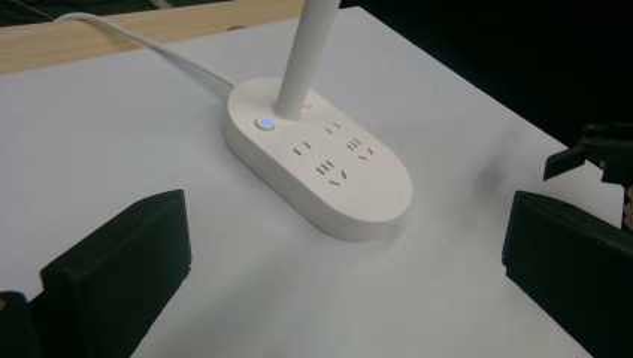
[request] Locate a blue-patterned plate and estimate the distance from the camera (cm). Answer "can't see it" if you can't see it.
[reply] can't see it
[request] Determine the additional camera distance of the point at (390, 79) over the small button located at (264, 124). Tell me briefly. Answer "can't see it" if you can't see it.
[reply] by 17.8 centimetres
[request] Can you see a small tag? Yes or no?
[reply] No
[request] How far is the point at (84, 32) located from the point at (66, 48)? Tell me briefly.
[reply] ~3.6 centimetres
